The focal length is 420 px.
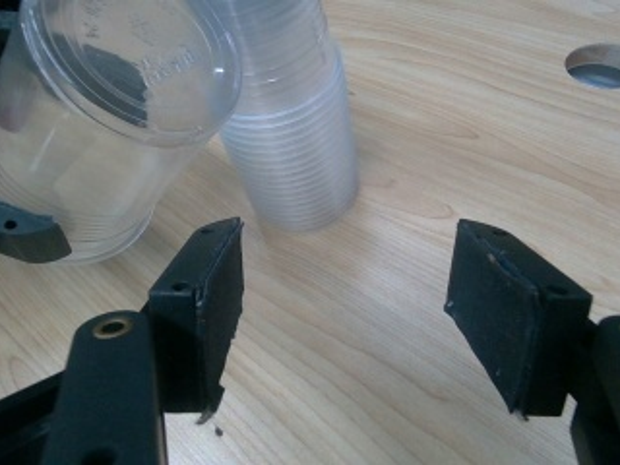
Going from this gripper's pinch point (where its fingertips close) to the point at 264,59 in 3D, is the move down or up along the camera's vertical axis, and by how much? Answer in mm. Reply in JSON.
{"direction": "up", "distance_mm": 75}

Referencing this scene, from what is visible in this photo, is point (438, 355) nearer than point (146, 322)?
No

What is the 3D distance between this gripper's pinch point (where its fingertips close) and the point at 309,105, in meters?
0.098

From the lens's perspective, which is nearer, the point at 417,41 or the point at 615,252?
the point at 615,252

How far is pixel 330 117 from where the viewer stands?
0.651ft

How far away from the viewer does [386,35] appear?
0.357 metres

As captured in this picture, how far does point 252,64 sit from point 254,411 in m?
0.158

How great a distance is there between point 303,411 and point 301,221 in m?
0.103

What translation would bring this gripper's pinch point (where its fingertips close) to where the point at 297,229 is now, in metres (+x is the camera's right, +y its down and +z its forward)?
(-0.015, -0.008, 0.141)

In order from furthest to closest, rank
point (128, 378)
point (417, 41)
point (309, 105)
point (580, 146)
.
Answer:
point (417, 41), point (580, 146), point (309, 105), point (128, 378)

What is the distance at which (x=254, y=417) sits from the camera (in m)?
0.202

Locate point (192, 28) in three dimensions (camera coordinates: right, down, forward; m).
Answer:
(-0.029, -0.050, 0.103)

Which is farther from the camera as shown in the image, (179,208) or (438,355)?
(179,208)

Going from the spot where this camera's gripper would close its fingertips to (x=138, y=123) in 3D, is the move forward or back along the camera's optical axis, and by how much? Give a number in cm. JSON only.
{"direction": "back", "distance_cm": 2.2}

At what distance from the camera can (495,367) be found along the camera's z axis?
8.4cm

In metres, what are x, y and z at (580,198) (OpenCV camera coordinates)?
(0.153, -0.019, 0.238)

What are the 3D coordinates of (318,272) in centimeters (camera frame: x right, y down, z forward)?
(0.5, 2.3, 24.1)

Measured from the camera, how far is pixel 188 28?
10.2 cm

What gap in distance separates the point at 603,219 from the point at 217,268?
0.758 feet

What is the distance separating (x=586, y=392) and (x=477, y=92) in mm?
275

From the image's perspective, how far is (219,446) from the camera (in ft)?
0.649

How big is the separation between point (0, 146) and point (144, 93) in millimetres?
59

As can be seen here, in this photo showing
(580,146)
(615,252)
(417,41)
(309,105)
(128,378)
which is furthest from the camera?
(417,41)

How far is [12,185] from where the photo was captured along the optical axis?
126mm

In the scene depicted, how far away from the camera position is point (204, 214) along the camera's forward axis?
11.02 inches

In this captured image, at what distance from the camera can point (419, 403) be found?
193mm
